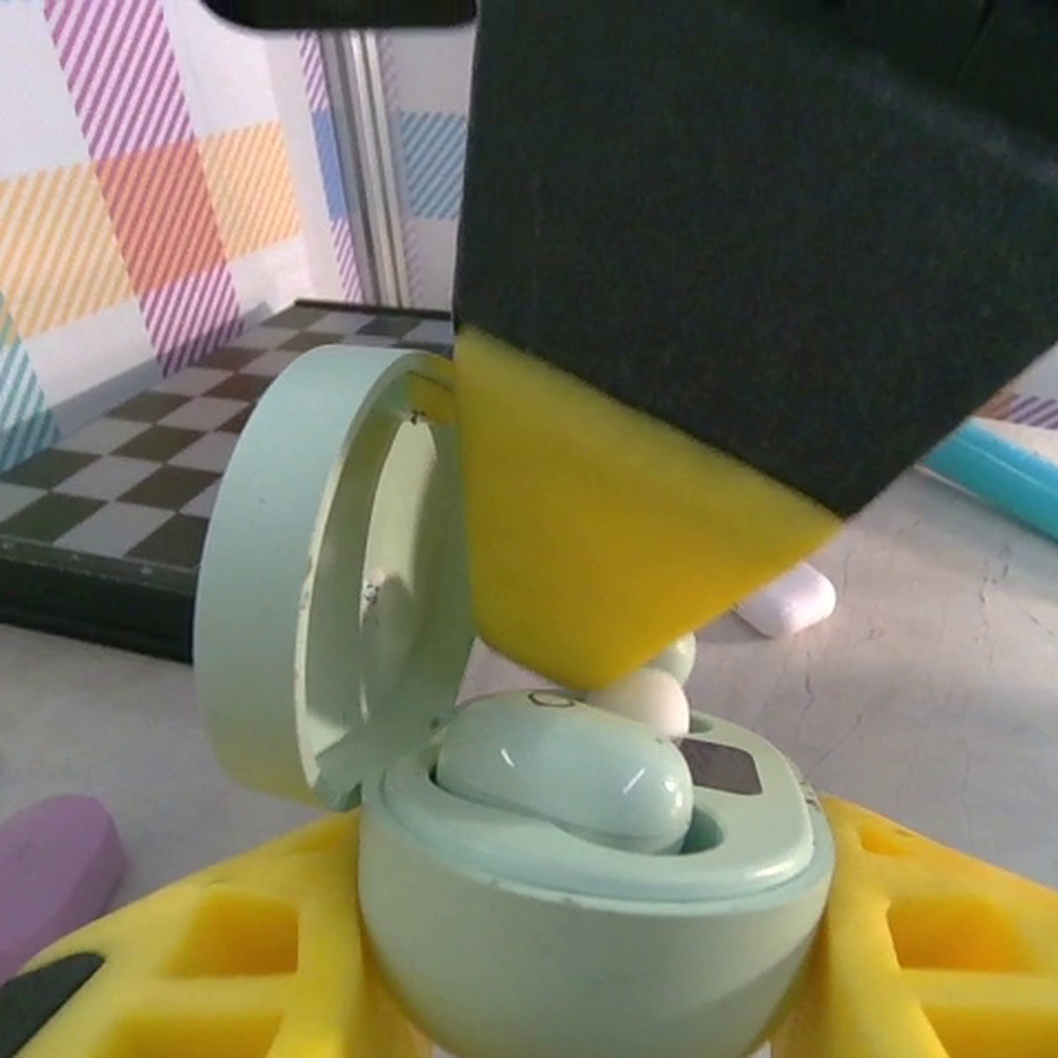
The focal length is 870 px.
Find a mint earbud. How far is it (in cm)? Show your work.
Position in the image: (564, 774)
Opposite edges: (451, 725), (691, 807)
Span in the image = √((691 − 451)² + (807 − 725)²) = 254 px
Physical span ≈ 2.0 cm
Depth = focal length × physical span / span in the image = 870 × 2.0 / 254 = 6.9 cm
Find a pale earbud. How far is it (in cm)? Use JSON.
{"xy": [648, 703], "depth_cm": 8.7}
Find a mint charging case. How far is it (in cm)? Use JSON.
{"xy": [564, 906], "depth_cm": 5.5}
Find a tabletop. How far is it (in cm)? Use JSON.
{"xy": [1003, 732], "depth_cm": 34.7}
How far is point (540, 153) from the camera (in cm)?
6.6
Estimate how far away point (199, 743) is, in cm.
35.1
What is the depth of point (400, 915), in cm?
6.1
